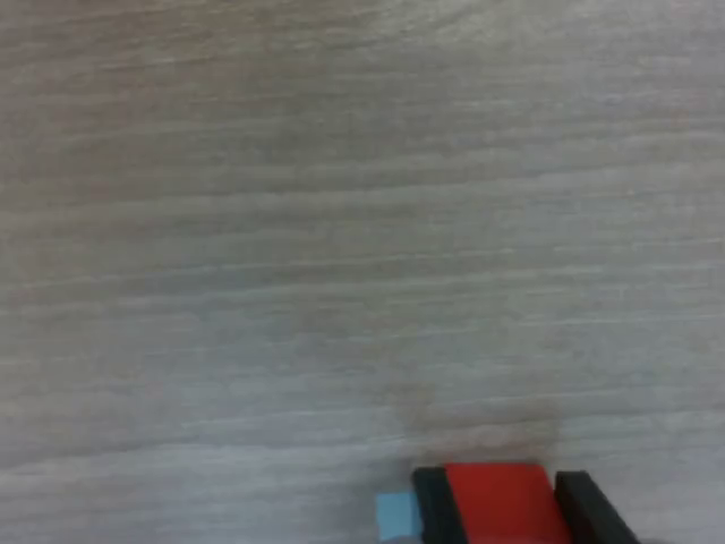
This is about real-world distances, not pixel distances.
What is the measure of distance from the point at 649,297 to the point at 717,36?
2.18 inches

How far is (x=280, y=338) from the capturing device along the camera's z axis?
157 mm

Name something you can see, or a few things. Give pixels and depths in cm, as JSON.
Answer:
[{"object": "red cube", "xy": [495, 496], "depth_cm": 15.8}]

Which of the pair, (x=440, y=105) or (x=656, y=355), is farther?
(x=656, y=355)

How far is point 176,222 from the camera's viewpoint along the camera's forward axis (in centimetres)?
14.7

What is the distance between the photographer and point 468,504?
155 mm

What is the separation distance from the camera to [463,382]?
0.16 metres

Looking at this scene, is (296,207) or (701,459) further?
(701,459)

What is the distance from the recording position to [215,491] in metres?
0.17

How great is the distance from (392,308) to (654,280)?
58 millimetres

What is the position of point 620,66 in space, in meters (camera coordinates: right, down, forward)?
(0.051, -0.041, 0.139)

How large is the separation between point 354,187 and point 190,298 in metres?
0.04

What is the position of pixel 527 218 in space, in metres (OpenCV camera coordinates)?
(0.036, -0.012, 0.149)

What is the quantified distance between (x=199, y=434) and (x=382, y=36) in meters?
0.10

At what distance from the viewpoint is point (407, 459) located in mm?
168

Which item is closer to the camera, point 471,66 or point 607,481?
point 471,66

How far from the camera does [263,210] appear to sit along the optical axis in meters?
0.15

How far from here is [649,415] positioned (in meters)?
0.17
